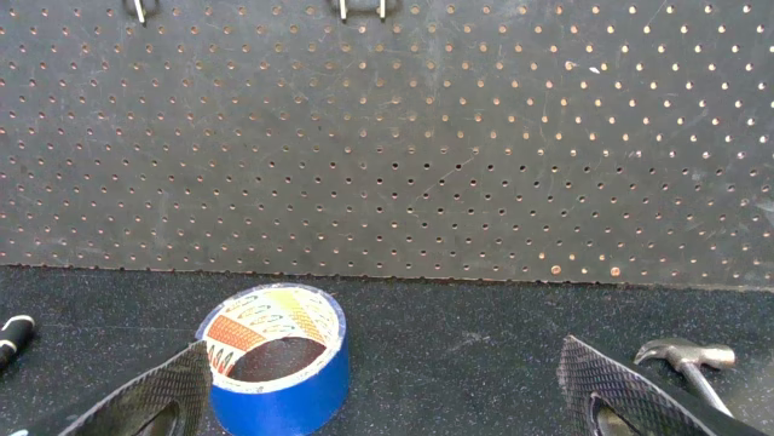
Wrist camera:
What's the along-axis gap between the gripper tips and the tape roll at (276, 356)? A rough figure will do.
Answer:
The forward offset of the tape roll at (276, 356) from the gripper's fingertips along the approach axis is 13 cm.
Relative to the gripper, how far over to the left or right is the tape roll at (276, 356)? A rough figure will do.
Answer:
Taken left-right from the claw, the tape roll at (276, 356) is located 8 cm left.
